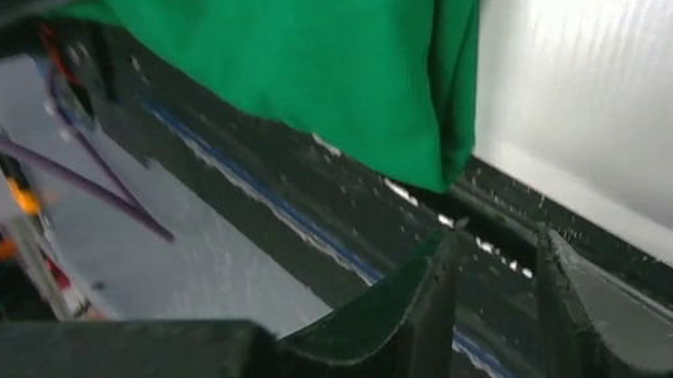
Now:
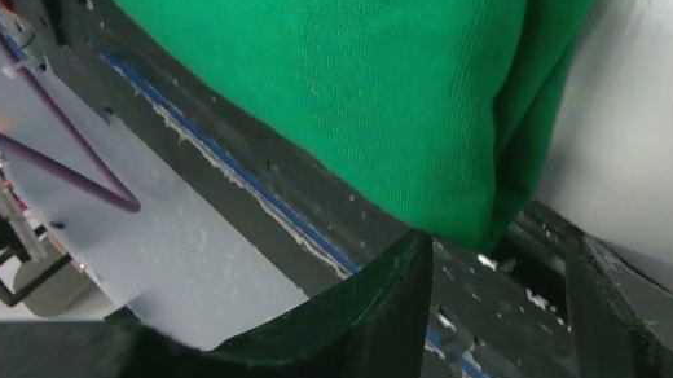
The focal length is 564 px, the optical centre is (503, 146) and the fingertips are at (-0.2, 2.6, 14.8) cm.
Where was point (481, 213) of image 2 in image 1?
[428, 156]
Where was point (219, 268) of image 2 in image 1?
[241, 289]
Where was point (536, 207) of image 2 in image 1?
[485, 175]
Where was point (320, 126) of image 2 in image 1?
[311, 96]
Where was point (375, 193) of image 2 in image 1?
[352, 144]
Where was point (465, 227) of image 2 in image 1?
[416, 167]
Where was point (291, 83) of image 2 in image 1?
[290, 66]
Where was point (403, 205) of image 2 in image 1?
[370, 147]
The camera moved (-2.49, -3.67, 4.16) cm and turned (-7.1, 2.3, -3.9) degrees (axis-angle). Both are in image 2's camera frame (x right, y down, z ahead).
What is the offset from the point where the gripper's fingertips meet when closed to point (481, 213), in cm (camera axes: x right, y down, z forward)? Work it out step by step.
In image 1: (428, 156)
Lens distortion: small
Corrected for the turn = (428, 156) rotated by (7.1, -2.3, 3.9) degrees = (406, 80)
Shift in y = 80 - 213 = -133 px
Pixels from centre = 80 - 146 = -66 px
Depth = (focal length * move down - pixels from centre * move ahead) / shift = (564 * (-3.67) - (-66) * 4.16) / (-133) = (-2069.88 - (-274.56)) / (-133) = -1795.32 / (-133) = 13.5 cm
Right of the camera = (x - centre x) * depth / focal length = (481 - 503) * 13.5 / 564 = -0.5 cm
Down from the camera = (y - centre y) * depth / focal length = (213 - 146) * 13.5 / 564 = 1.6 cm
From the fingertips = (right, down, depth) - fingertips = (-0.5, 1.6, 13.5) - (-0.2, 2.6, 14.8) = (-0.3, -1.0, -1.3) cm
Between the fingers? maybe
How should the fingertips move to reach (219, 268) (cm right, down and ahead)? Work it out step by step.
In image 1: (241, 289)
Lens distortion: small
Corrected for the turn = (241, 289) rotated by (7.1, -2.3, 3.9) degrees = (212, 200)
Shift in y = 200 - 268 = -68 px
Pixels from centre = 200 - 146 = 54 px
Depth = (focal length * move down - pixels from centre * move ahead) / shift = (564 * (-3.67) - 54 * 4.16) / (-68) = (-2069.88 - 224.64) / (-68) = -2294.52 / (-68) = 33.7 cm
Right of the camera ≈ -17.1 cm
Down from the camera ≈ 7.4 cm
From the fingertips = (right, down, depth) - fingertips = (-17.1, 7.4, 33.7) - (-0.2, 2.6, 14.8) = (-16.9, 4.8, 18.9) cm
Between the fingers? no
